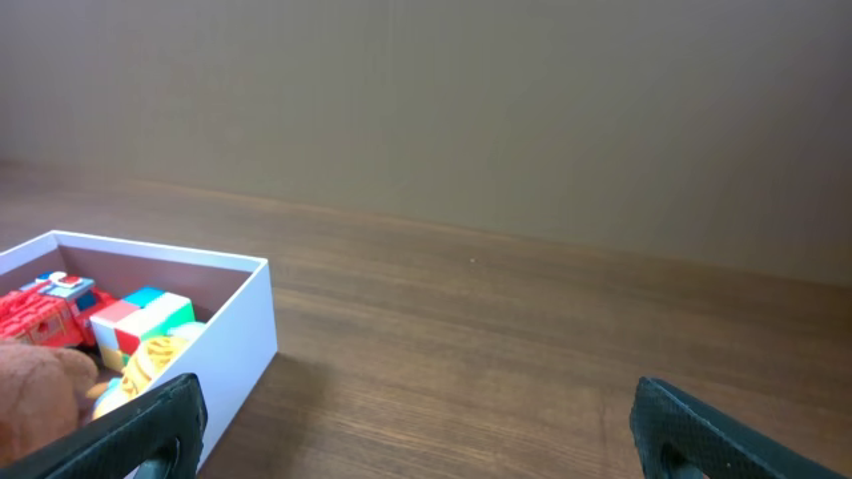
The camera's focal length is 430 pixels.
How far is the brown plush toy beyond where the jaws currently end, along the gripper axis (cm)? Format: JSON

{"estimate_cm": 11.1}

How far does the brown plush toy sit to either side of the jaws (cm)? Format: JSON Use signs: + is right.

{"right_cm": -20.8}

